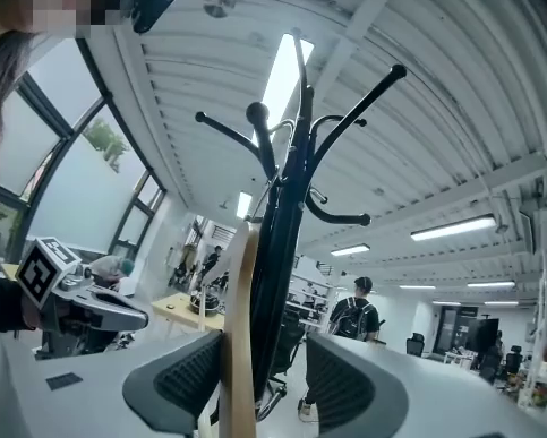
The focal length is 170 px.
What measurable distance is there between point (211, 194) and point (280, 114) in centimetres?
308.6

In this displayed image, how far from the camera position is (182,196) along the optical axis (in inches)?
161.06

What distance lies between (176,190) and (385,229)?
14.657 feet

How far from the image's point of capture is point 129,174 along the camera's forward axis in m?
2.40

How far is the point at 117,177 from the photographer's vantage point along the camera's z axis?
7.013 feet

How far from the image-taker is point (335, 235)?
12.681 feet

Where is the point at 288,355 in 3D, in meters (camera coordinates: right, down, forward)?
(0.188, 1.513, 1.546)

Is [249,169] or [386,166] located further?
[249,169]

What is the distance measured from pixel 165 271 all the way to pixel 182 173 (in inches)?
94.01

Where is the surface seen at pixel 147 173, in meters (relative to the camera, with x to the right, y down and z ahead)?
(-2.389, -0.952, 2.842)

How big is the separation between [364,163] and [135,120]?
305.9cm

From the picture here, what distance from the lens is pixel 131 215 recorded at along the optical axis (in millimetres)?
2745

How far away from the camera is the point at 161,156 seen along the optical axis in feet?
8.55

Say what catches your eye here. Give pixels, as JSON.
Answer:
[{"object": "rack", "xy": [279, 235]}, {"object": "hanger", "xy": [238, 383]}]

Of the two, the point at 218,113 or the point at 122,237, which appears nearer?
the point at 218,113

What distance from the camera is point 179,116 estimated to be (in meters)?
2.02

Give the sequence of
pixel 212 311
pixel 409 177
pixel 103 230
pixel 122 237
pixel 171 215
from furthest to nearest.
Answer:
1. pixel 171 215
2. pixel 122 237
3. pixel 103 230
4. pixel 409 177
5. pixel 212 311

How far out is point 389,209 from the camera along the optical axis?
8.217 ft
